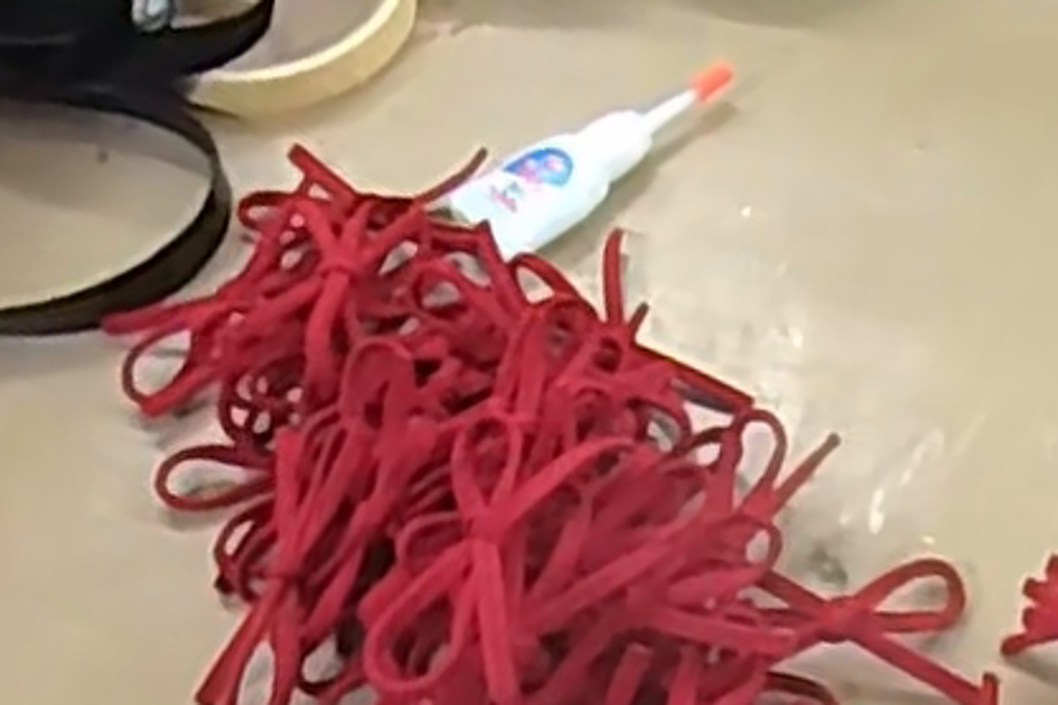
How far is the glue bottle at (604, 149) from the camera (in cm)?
48.4
